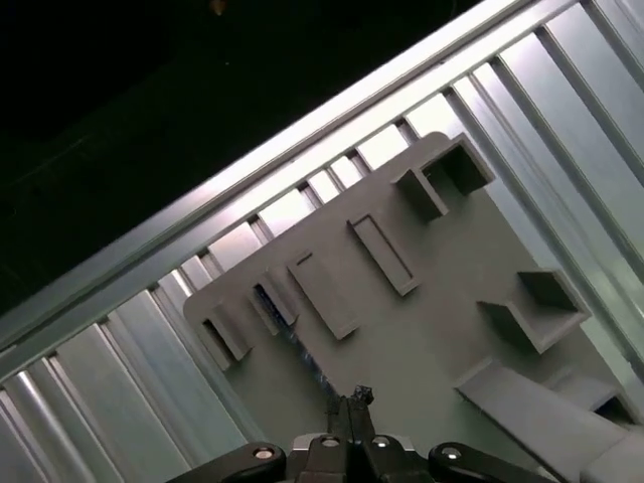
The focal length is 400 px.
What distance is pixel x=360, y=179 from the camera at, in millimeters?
261 mm
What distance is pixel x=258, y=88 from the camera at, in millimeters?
1068 mm
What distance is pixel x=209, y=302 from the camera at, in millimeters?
255 mm
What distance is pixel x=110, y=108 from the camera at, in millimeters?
1051 mm
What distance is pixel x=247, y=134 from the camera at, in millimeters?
1058 mm
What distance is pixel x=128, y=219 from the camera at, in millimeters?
1036 mm
